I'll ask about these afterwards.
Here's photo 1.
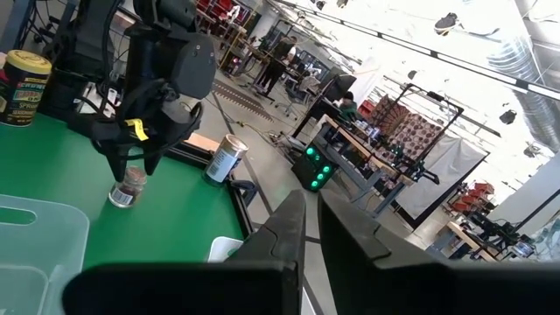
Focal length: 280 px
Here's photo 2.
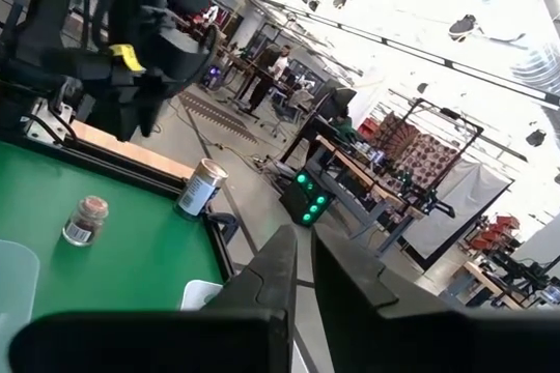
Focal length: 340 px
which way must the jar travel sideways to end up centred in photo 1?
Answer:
right
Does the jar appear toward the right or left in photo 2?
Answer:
left
